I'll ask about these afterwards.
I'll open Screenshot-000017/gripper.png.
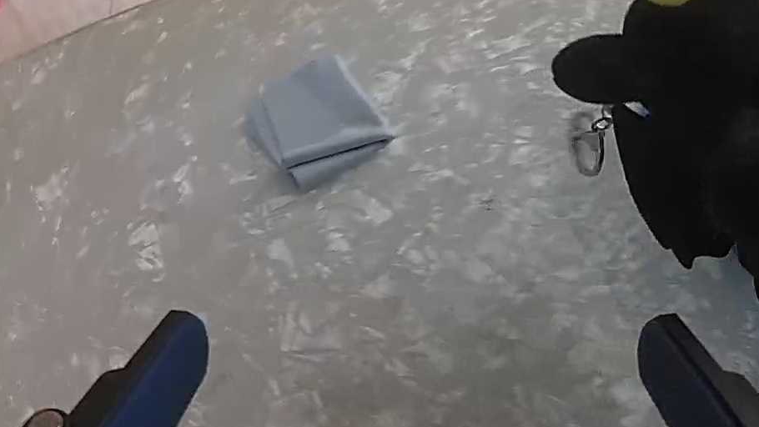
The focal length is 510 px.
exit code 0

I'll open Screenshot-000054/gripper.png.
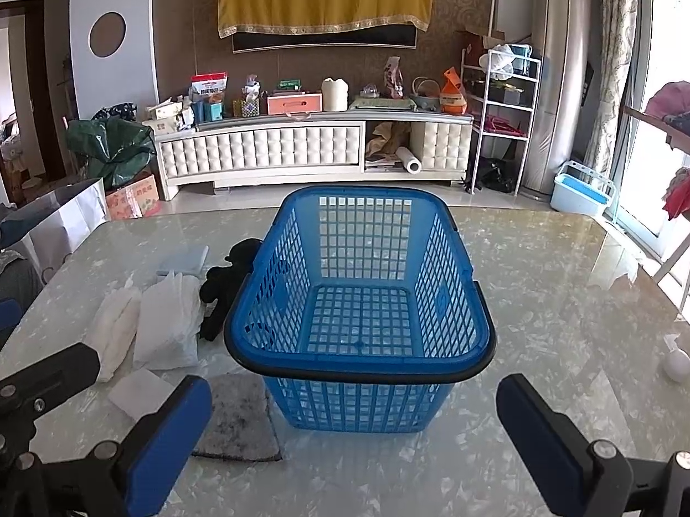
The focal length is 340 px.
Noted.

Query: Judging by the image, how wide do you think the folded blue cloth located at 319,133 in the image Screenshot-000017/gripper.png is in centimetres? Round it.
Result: 7 cm
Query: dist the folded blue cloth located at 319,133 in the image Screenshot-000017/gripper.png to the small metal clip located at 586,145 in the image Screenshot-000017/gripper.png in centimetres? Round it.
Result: 17 cm
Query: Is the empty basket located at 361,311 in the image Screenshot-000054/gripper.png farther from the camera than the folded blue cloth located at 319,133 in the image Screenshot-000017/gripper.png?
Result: yes
